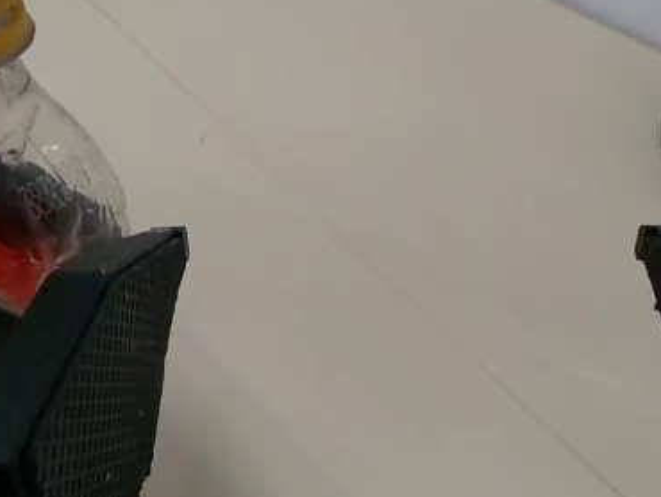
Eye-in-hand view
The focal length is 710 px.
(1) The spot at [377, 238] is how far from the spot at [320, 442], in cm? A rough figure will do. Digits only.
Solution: 13
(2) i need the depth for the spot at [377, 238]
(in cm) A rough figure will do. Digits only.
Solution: 37
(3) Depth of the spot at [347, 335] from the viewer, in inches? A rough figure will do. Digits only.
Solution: 13
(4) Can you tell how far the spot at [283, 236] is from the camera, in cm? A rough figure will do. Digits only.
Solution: 37
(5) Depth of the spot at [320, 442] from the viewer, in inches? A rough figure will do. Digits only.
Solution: 11
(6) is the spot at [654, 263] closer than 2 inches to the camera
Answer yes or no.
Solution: No.
